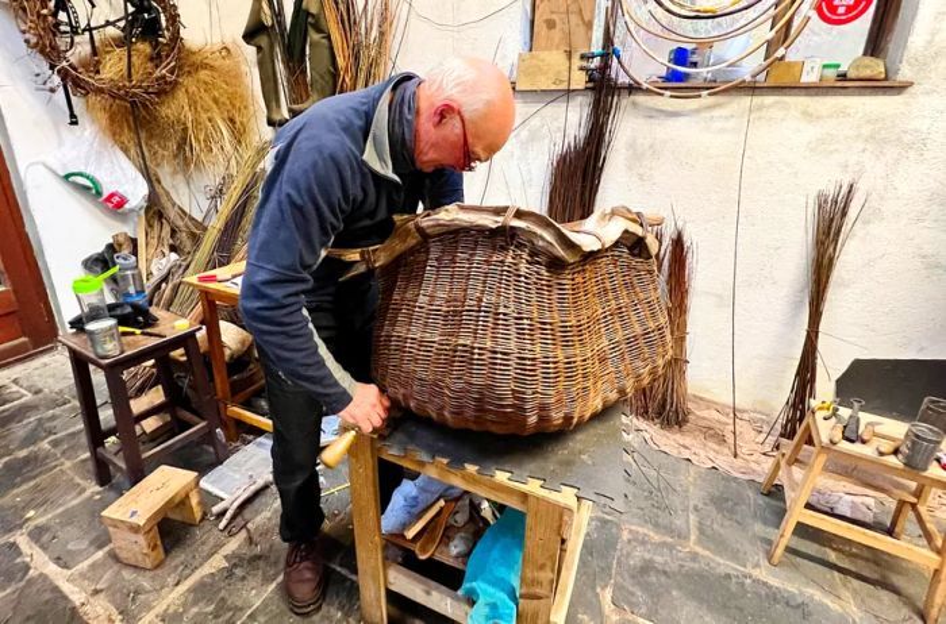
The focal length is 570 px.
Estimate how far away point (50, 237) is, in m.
3.090
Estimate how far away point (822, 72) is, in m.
2.085
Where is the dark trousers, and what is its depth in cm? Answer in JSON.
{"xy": [310, 413], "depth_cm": 150.7}
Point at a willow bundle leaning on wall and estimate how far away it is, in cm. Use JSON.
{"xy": [818, 292], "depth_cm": 223.1}
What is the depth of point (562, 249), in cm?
104.2
